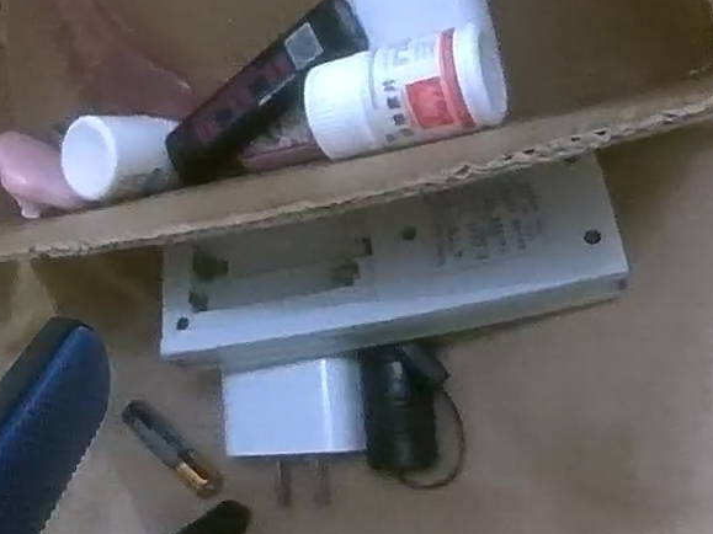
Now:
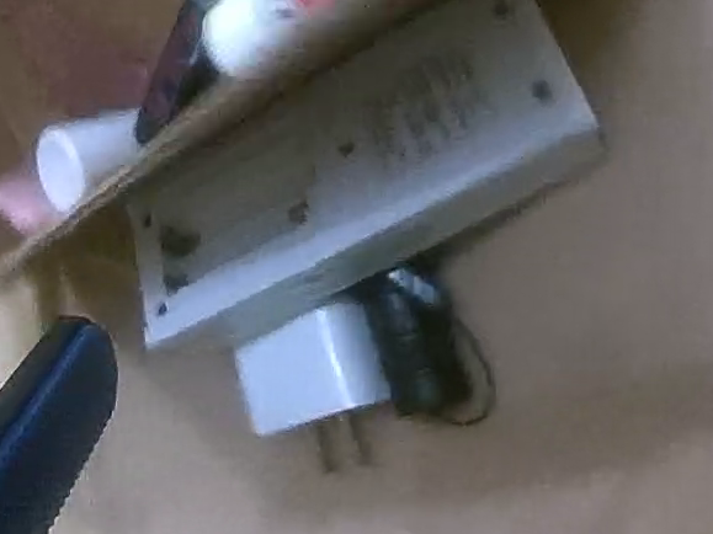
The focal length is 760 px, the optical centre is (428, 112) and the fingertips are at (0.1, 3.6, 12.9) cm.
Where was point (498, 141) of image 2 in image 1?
[546, 267]
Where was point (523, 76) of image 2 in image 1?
[581, 221]
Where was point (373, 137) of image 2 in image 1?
[435, 230]
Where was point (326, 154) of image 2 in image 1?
[387, 233]
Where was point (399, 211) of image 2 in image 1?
[444, 300]
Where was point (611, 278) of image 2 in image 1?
[593, 392]
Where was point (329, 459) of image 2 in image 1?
[287, 493]
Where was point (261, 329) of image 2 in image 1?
[263, 364]
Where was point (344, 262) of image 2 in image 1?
[374, 329]
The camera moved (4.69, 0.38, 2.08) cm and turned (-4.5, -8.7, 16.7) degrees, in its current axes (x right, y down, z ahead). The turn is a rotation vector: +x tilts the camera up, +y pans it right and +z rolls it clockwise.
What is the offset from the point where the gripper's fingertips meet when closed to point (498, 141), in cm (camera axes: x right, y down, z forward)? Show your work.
Same point in image 1: (546, 267)
Lens distortion: small
Corrected for the turn = (546, 267) rotated by (4.5, 8.7, -16.7) degrees = (697, 153)
Parallax in x = 697 − 498 = 199 px
Pixels from centre = 697 − 428 = 269 px
Depth = (focal length × move right − pixels from centre × move ahead) / parallax = (760 × 4.69 − 269 × 2.08) / 199 = (3564.4 − 559.52) / 199 = 3004.88 / 199 = 15.1 cm
Right of the camera = (x − centre x) × depth / focal length = (498 − 428) × 15.1 / 760 = 1.4 cm
Down from the camera = (y − centre y) × depth / focal length = (141 − 112) × 15.1 / 760 = 0.6 cm
Offset = (right, down, depth) − fingertips = (1.4, 0.6, 15.1) − (0.1, 3.6, 12.9) = (1.3, -3.0, 2.2) cm
Between the fingers? no
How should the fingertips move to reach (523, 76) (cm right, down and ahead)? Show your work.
Same point in image 1: (581, 221)
Lens distortion: small
Corrected for the turn = (581, 221) rotated by (4.5, 8.7, -16.7) degrees = (721, 97)
Parallax in x = 721 − 523 = 198 px
Pixels from centre = 721 − 428 = 293 px
Depth = (focal length × move right − pixels from centre × move ahead) / parallax = (760 × 4.69 − 293 × 2.08) / 198 = (3564.4 − 609.44) / 198 = 2954.96 / 198 = 14.9 cm
Right of the camera = (x − centre x) × depth / focal length = (523 − 428) × 14.9 / 760 = 1.9 cm
Down from the camera = (y − centre y) × depth / focal length = (76 − 112) × 14.9 / 760 = -0.7 cm
Offset = (right, down, depth) − fingertips = (1.9, -0.7, 14.9) − (0.1, 3.6, 12.9) = (1.8, -4.3, 2.0) cm
Between the fingers? no
